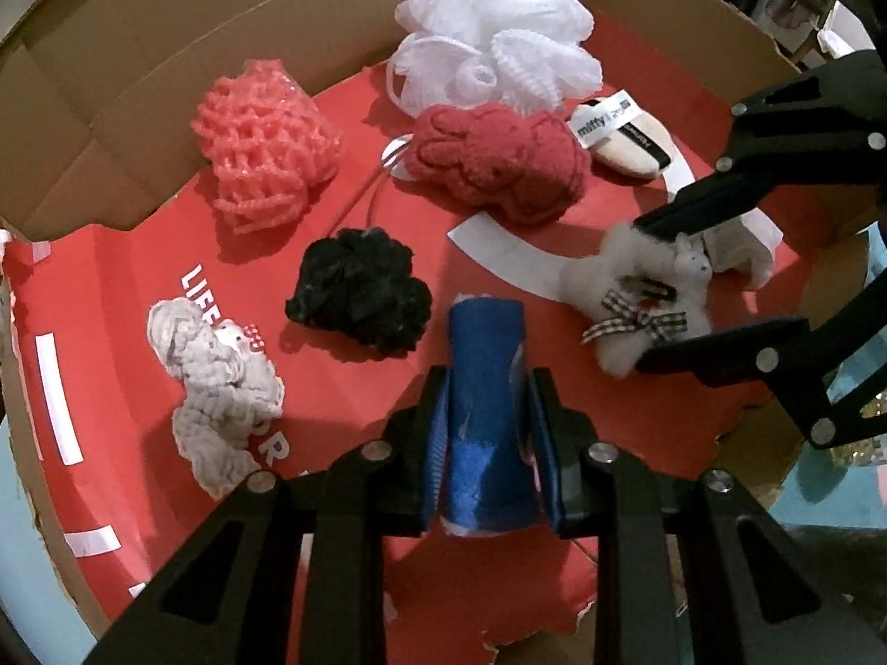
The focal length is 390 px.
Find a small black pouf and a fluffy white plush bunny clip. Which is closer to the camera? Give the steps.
Small black pouf: pixel (362, 292), depth ≈ 10.4 cm
Fluffy white plush bunny clip: pixel (641, 298), depth ≈ 13.0 cm
Comparison: 10.4 < 13.0
Closer: small black pouf
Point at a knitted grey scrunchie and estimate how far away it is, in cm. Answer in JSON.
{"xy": [216, 387], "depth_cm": 9.4}
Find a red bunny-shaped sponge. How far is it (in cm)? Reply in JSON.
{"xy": [501, 159], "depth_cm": 13.4}
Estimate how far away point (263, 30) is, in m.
0.127
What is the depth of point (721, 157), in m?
0.118
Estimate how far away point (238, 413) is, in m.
0.100
